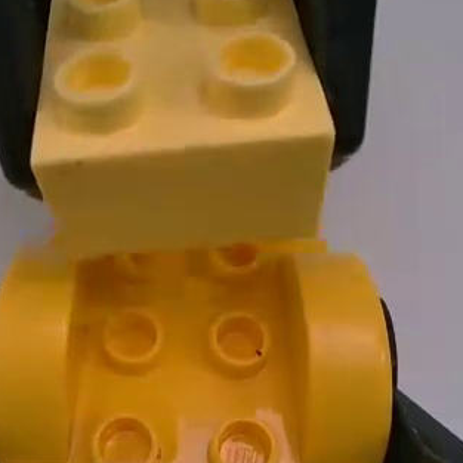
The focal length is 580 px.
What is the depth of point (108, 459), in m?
0.076
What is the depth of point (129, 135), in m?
0.064
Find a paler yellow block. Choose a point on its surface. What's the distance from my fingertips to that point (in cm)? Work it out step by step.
Where the fingertips would meet: pixel (176, 420), depth ~ 9.5 cm
Paler yellow block: pixel (182, 135), depth ~ 6.3 cm
Ahead = object depth - fingertip depth = 6.3 - 9.5 = -3.2 cm
Right of the fingertips ~ 0.0 cm
Down from the fingertips ~ -4.3 cm
Straight-line distance = sqrt(ahead**2 + right**2 + down**2) = sqrt((-3.2)**2 + 0.0**2 + (-4.3)**2) = 5.4 cm
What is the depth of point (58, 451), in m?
0.075
